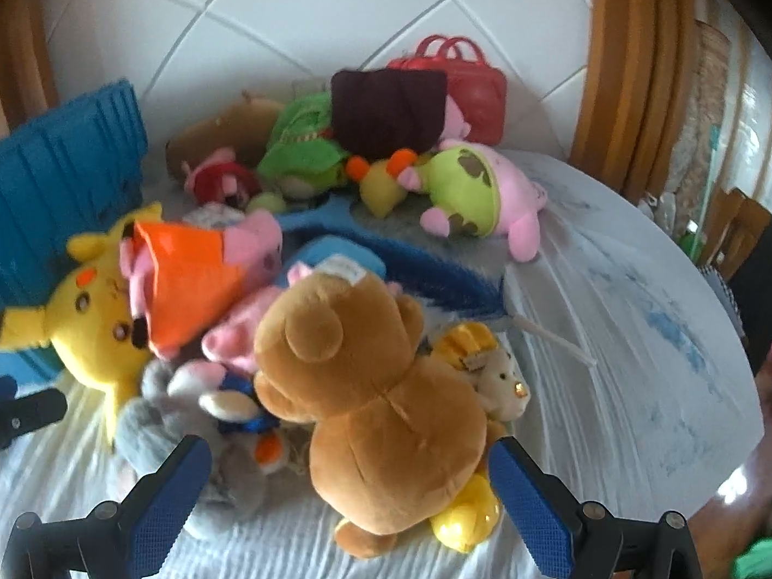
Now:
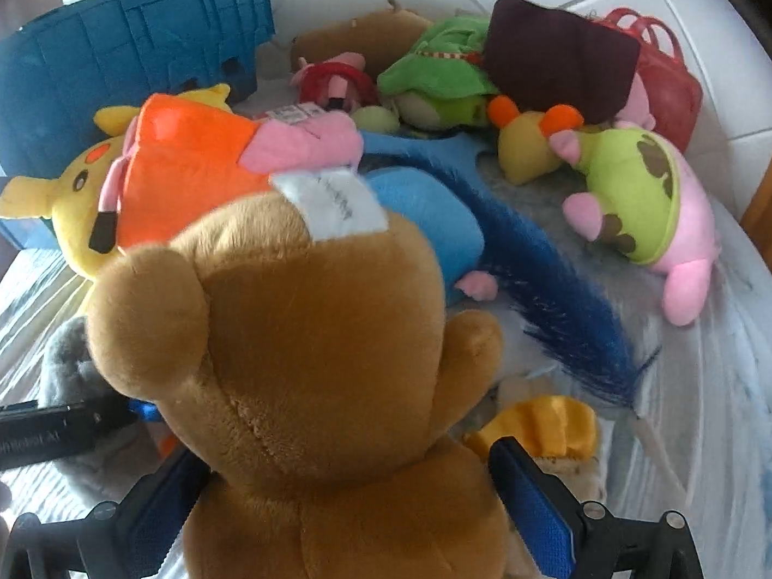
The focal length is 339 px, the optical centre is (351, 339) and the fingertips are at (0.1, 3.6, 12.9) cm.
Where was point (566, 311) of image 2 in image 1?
[445, 284]
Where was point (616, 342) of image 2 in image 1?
[484, 287]
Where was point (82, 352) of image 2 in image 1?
[159, 413]
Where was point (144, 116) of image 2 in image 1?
[151, 238]
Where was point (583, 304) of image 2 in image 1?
[455, 277]
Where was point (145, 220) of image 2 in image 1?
[174, 317]
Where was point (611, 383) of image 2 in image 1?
[489, 307]
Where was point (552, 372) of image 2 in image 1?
[453, 320]
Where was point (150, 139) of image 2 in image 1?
[164, 255]
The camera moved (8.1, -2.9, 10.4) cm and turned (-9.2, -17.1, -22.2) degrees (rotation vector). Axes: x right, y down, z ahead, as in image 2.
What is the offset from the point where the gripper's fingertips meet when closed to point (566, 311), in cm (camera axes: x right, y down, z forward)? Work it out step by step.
In image 1: (445, 284)
Lens distortion: too large to triangulate
Depth ≈ 16.2 cm
Right of the camera ≈ 12.0 cm
Down from the camera ≈ -1.6 cm
Offset = (right, down, depth) − fingertips = (12.0, -1.6, 16.2) − (0.1, 3.6, 12.9) = (11.9, -5.2, 3.3) cm
Would closing now pinch that exact spot? no
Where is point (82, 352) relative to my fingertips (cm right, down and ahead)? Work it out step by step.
In image 1: (159, 413)
Lens distortion: too large to triangulate
Depth ≈ 14.1 cm
Right of the camera ≈ -14.6 cm
Down from the camera ≈ 0.7 cm
Offset = (right, down, depth) − fingertips = (-14.6, 0.7, 14.1) − (0.1, 3.6, 12.9) = (-14.7, -2.9, 1.2) cm
Would closing now pinch that exact spot? no
